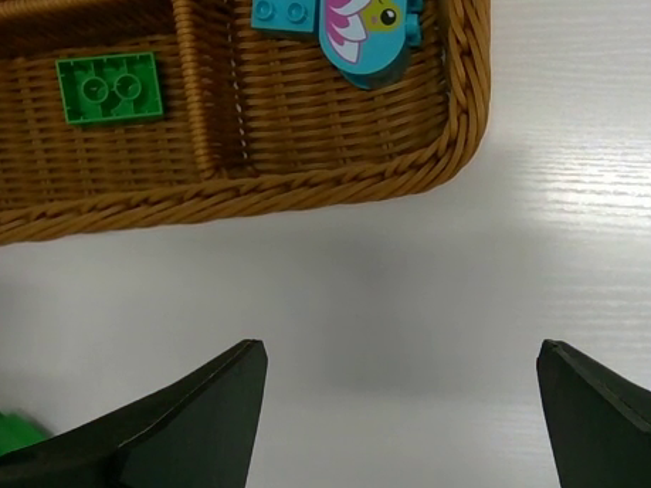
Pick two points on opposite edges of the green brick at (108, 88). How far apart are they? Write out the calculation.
Real size ~ 4.9 cm
Edge pixels: (61, 93), (159, 84)
Apparent size = sqrt((159 - 61)**2 + (93 - 84)**2) = 98 px
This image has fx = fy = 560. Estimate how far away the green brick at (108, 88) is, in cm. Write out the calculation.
Distance from the camera = focal length * real size / apparent size = 560 * 4.9 / 98 = 28.0 cm
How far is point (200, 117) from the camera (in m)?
0.242
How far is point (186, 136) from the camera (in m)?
0.303
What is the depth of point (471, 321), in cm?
29.7
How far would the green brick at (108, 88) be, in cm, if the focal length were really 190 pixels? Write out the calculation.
Distance from the camera = focal length * real size / apparent size = 190 * 4.9 / 98 = 9.5 cm
